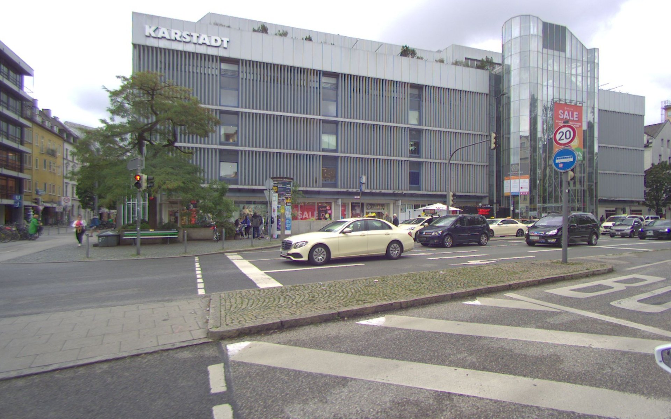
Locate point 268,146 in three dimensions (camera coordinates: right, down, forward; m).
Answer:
(-7.74, -7.07, 38.44)

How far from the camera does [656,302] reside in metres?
5.81

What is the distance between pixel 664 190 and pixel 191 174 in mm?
89167

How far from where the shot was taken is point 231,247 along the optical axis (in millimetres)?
15514

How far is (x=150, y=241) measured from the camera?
61.1 ft

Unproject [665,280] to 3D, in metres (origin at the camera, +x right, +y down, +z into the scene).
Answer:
(7.18, 1.45, 7.53)

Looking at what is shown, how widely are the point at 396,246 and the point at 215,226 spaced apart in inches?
528

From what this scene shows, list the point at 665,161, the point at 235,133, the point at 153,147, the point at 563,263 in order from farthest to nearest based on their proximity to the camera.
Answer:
the point at 665,161 > the point at 235,133 > the point at 153,147 > the point at 563,263

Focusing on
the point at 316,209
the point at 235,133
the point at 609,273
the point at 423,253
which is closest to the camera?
the point at 609,273

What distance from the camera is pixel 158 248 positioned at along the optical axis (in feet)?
50.6

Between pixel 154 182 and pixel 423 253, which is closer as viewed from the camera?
pixel 423 253

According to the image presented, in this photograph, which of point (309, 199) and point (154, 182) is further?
point (309, 199)

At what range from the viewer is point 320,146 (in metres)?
40.3

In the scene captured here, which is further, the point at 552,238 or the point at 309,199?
the point at 309,199

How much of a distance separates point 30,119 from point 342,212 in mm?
49504

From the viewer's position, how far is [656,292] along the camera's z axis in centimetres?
639

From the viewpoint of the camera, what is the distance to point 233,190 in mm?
37230

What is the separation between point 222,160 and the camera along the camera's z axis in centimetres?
3701

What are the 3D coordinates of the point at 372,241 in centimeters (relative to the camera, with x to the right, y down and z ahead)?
(117, 94, 1161)

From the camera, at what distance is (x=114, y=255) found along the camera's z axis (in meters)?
13.1

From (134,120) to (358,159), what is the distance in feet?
87.5

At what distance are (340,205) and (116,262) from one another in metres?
33.0

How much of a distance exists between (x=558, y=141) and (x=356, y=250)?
21.7 ft
